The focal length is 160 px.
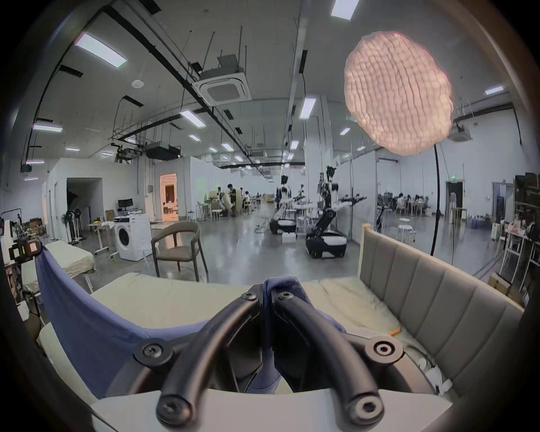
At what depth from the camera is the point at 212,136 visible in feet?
24.314

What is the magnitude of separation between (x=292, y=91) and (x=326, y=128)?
2.328m

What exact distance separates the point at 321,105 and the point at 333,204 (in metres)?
5.383

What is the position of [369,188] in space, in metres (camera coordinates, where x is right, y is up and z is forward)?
(1.722, 0.487, 2.405)

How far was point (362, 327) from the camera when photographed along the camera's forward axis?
0.544m

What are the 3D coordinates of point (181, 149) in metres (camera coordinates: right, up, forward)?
(-4.731, 3.581, 7.206)

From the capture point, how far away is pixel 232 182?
7.775 meters

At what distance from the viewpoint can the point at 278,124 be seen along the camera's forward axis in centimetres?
744.1

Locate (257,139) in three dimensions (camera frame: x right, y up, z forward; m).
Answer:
(-0.719, 4.310, 8.278)

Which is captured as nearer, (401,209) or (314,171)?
(314,171)

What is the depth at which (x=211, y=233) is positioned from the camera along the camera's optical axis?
15.238ft

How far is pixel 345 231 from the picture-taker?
3.577 metres

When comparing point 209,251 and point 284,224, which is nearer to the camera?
point 209,251

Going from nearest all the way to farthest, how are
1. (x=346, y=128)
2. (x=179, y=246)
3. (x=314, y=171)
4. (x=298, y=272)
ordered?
1. (x=179, y=246)
2. (x=298, y=272)
3. (x=314, y=171)
4. (x=346, y=128)

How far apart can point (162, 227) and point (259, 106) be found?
21.652ft

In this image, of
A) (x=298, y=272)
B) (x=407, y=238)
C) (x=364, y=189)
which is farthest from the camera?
(x=407, y=238)

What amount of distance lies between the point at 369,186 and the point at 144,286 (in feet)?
10.646

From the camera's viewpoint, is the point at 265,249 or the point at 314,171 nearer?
the point at 265,249

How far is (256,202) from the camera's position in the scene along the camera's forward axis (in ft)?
24.385

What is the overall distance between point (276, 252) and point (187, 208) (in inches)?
224.26

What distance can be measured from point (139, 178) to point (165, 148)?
224.6cm

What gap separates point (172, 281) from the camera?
40.05 inches

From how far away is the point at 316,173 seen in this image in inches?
229.84
